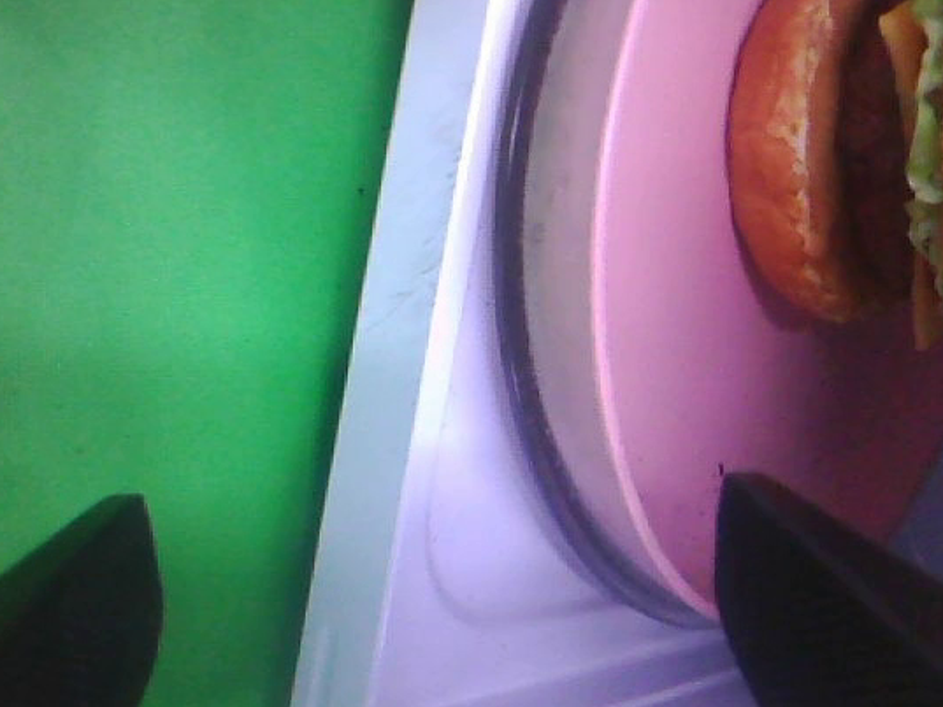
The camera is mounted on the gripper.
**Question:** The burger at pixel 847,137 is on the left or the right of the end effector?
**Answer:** right

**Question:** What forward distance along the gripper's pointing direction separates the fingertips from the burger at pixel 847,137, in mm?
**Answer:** 112 mm

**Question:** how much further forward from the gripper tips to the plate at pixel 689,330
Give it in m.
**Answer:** 0.109 m

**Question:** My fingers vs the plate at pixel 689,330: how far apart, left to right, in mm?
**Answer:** right: 71 mm

